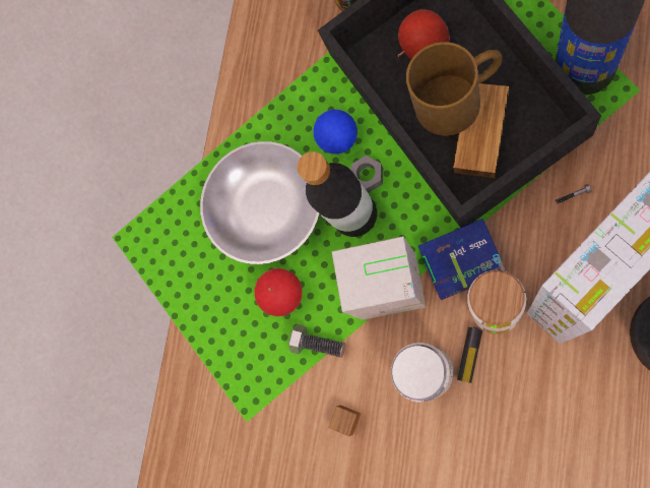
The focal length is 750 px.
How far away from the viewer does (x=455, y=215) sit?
2.870 feet

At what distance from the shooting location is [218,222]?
3.231 ft

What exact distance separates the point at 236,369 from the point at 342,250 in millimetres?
248

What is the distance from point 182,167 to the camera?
2057 millimetres

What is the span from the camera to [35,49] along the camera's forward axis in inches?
87.56

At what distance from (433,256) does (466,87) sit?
0.21 metres

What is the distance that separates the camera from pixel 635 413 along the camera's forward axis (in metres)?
0.85

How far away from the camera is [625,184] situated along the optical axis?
0.89 meters

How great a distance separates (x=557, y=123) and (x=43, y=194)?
1.63 meters

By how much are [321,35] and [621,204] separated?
0.47 meters

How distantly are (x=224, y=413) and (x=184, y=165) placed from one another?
120.8cm

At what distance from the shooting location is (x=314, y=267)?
37.87 inches

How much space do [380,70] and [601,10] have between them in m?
0.33

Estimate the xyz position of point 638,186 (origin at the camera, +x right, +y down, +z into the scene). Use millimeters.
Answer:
(256, -47, 596)

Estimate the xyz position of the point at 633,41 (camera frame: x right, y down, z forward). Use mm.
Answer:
(388, -255, 920)

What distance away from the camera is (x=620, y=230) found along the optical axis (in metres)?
0.59

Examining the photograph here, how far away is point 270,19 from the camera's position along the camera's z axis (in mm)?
1036

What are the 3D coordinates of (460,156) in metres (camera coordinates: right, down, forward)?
(0.167, -0.108, 0.913)
